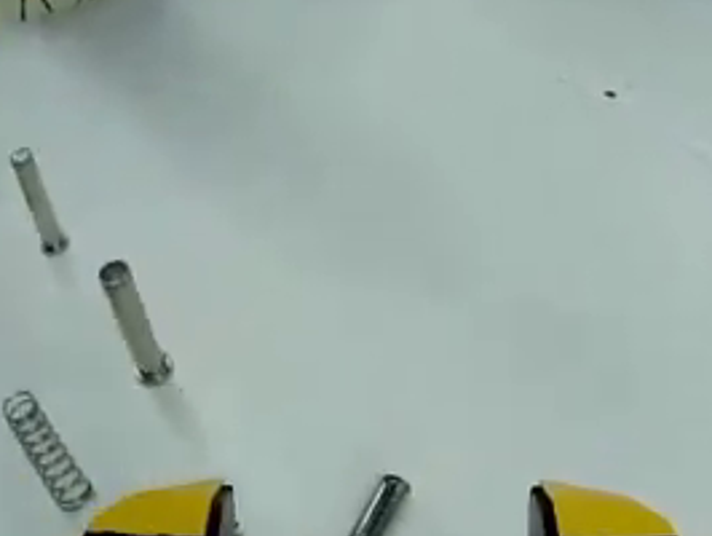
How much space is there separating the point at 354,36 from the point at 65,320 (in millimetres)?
349

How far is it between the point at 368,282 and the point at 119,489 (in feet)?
0.462

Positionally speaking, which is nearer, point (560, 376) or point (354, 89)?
point (560, 376)

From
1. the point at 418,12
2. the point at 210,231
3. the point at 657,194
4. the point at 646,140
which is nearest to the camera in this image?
the point at 210,231

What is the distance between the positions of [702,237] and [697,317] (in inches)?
2.73

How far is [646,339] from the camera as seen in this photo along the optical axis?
0.771ft

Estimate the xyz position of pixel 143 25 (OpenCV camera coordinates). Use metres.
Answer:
(-0.211, -0.238, 0.496)

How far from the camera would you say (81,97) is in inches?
15.39

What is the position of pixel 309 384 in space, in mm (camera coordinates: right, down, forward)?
(-18, 46, 219)

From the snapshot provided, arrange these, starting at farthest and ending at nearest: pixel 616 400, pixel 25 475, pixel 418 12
1. pixel 418 12
2. pixel 616 400
3. pixel 25 475

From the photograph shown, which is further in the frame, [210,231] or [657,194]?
[657,194]

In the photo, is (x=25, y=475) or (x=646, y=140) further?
(x=646, y=140)

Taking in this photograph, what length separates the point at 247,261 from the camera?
10.51 inches

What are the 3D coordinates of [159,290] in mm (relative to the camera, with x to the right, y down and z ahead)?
(-91, 11, 252)

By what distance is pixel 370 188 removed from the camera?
1.012ft

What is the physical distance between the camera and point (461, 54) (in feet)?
1.461

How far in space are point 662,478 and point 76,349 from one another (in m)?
0.249

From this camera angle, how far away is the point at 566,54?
46.0cm

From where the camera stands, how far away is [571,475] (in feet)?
0.622

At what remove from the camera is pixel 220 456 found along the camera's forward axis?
0.196 m

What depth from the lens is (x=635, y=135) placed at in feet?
1.195

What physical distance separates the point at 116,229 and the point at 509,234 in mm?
207

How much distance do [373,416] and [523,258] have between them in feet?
0.378
